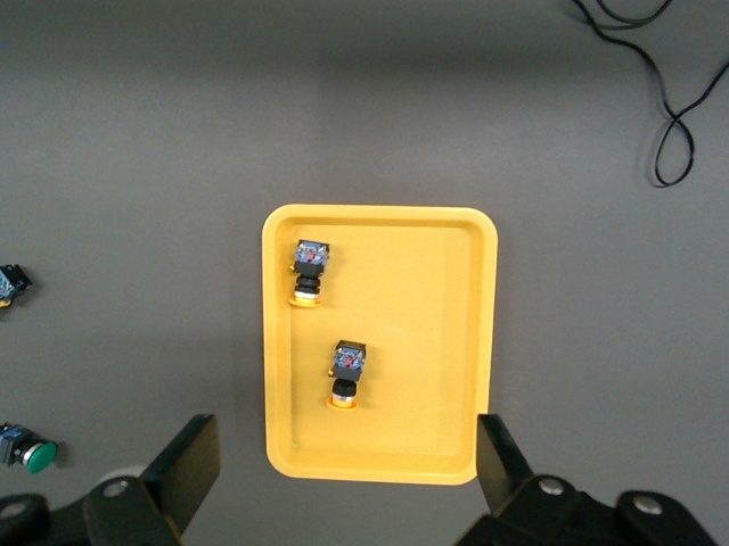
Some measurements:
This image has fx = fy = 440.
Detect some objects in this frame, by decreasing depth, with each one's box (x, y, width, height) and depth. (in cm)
1. green push button switch: [24, 442, 33, 32], 56.5 cm
2. yellow plastic tray: [262, 205, 235, 280], 52.9 cm

